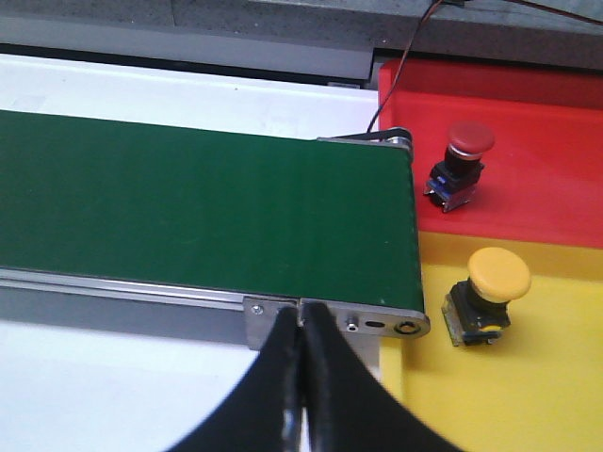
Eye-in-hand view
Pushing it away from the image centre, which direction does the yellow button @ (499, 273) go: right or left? right
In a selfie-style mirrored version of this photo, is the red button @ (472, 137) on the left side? yes
